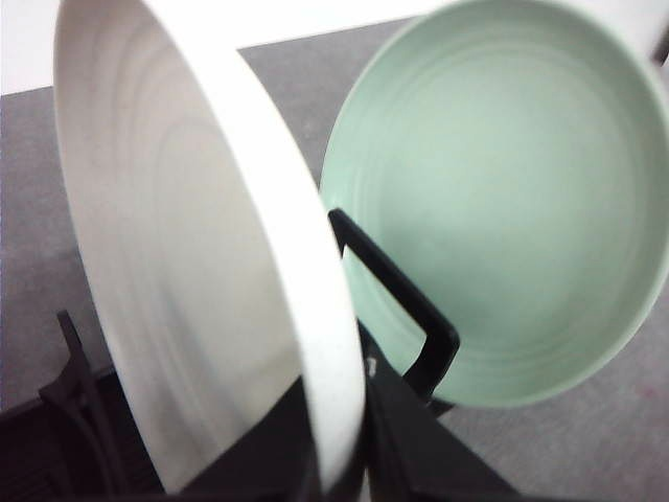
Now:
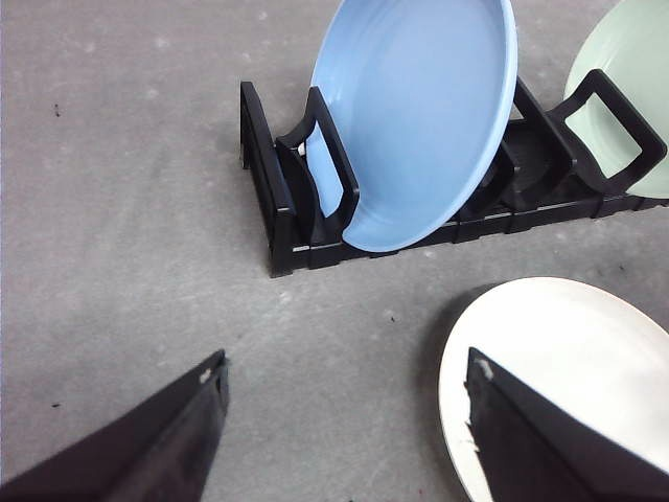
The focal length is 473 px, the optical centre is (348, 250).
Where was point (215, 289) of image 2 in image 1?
out of view
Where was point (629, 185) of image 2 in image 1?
[432, 390]
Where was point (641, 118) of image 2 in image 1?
[409, 286]
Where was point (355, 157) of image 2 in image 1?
out of view
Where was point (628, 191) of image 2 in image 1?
[436, 397]
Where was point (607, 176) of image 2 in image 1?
[401, 372]
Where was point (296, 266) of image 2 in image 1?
out of view
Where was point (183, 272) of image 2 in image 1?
out of view
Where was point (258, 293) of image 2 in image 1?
out of view
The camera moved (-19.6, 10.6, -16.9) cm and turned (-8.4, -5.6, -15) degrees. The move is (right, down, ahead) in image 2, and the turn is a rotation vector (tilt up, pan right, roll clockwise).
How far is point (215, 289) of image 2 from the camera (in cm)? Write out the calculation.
In image 1: out of view, so can't triangulate
Depth ≈ 33.9 cm
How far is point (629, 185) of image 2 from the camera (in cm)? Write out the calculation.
In image 1: (432, 390)
Lens distortion: small
Corrected for the turn = (432, 390) rotated by (8.4, 5.6, 15) degrees = (446, 342)
Parallax in x = 446 − 629 = -183 px
Pixels from centre = 446 − 348 = 98 px
Depth = (focal length × move right − pixels from centre × move ahead) / parallax = (473 × (-19.6) − 98 × (-16.9)) / (-183) = (-9270.8 − (-1656.2)) / (-183) = -7614.6 / (-183) = 41.6 cm
